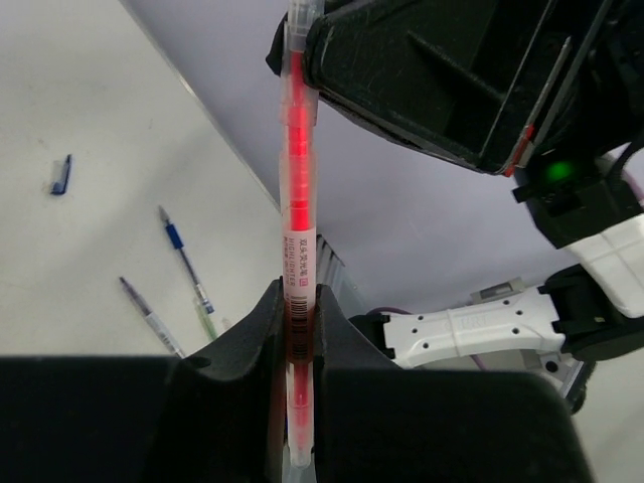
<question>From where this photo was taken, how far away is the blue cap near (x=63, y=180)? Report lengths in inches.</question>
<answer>14.5 in</answer>
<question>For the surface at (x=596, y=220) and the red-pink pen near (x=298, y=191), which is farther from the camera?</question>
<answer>the surface at (x=596, y=220)</answer>
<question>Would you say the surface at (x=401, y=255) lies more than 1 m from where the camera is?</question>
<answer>no</answer>
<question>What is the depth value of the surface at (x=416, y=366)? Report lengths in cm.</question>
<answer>48.3 cm</answer>
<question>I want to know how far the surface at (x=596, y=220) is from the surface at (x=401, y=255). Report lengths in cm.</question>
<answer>54.8 cm</answer>
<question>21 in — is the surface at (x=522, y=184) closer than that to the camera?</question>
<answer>yes</answer>
